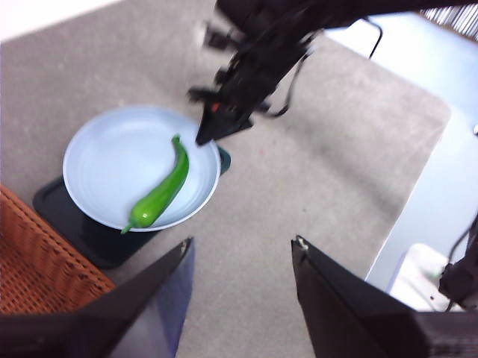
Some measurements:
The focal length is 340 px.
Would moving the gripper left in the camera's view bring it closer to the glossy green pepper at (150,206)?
yes
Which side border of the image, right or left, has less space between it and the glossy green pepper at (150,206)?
left
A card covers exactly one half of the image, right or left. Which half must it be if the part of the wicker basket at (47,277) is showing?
right
